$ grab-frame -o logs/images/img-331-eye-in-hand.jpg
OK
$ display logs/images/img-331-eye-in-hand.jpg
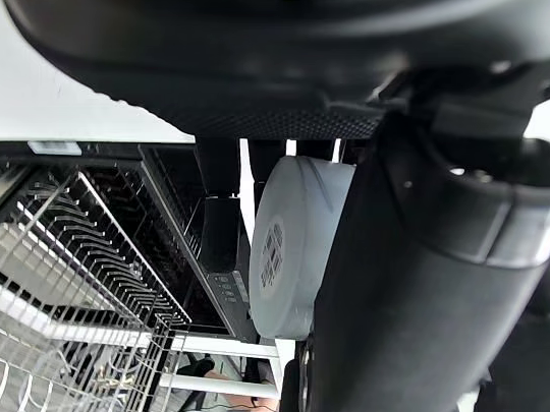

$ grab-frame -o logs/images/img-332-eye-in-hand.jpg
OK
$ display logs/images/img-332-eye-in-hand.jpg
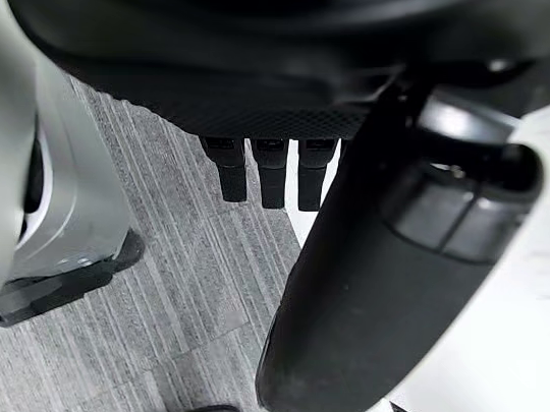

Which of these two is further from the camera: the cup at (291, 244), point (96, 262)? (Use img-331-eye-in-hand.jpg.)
point (96, 262)
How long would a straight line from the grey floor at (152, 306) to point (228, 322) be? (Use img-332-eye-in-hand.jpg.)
139 millimetres
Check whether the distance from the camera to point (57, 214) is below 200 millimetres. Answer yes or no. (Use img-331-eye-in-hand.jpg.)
no
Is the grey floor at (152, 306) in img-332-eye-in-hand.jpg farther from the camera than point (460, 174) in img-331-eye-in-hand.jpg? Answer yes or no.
yes
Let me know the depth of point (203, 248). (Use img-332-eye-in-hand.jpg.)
582 millimetres
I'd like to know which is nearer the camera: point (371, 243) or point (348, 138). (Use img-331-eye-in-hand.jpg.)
point (371, 243)
